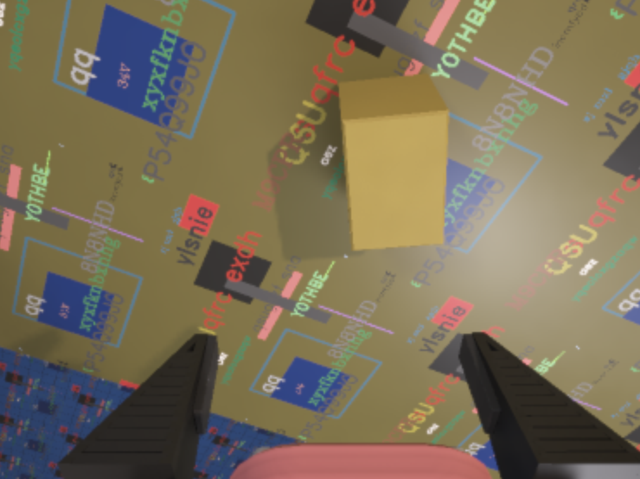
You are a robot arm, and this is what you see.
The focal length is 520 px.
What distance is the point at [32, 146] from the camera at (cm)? 29.4 cm
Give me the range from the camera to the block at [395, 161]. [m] 0.238 m
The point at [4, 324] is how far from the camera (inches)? 14.7 in
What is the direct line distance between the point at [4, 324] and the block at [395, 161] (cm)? 31.4 cm
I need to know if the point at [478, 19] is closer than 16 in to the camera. yes
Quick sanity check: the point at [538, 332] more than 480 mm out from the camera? no
